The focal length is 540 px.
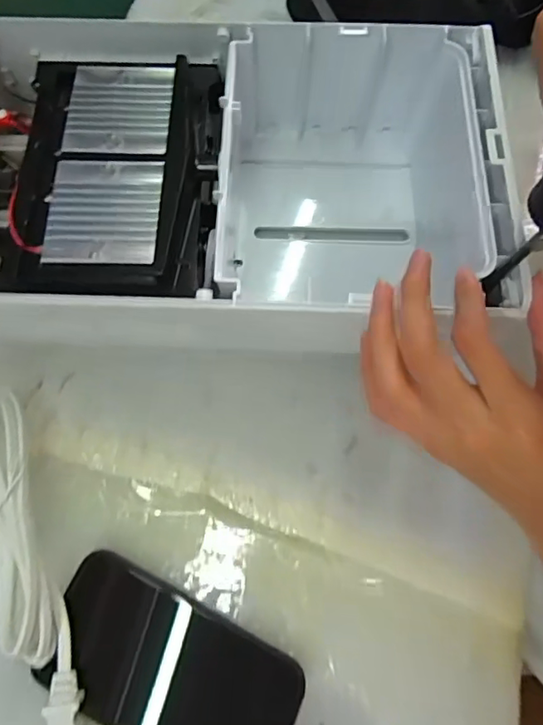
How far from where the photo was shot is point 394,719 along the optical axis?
37.3cm

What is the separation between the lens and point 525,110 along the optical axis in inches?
19.49

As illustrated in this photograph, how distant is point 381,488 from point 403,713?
12.0cm

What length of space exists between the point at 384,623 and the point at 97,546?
18.3 centimetres

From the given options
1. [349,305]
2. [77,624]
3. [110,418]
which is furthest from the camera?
[110,418]

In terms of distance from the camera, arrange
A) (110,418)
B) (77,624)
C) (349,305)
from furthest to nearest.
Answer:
(110,418) > (77,624) > (349,305)

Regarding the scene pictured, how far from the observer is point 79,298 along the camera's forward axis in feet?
0.947

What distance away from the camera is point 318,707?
373mm

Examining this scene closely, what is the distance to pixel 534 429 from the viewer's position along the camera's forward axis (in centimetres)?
25.1

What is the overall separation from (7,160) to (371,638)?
0.395 metres

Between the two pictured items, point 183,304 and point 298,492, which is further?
point 298,492

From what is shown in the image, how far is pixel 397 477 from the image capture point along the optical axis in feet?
1.277

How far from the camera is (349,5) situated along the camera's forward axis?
471mm

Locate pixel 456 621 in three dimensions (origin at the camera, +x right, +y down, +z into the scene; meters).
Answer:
(0.111, 0.145, 0.376)

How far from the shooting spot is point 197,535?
0.388 metres

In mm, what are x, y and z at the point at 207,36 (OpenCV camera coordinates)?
(-45, -225, 329)

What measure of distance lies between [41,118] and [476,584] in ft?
1.359

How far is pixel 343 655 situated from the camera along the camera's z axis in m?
0.379

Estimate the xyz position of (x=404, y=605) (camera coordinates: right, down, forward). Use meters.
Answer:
(0.080, 0.138, 0.377)

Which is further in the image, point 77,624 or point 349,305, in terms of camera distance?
point 77,624

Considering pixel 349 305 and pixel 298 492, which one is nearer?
pixel 349 305

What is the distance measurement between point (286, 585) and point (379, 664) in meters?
0.068
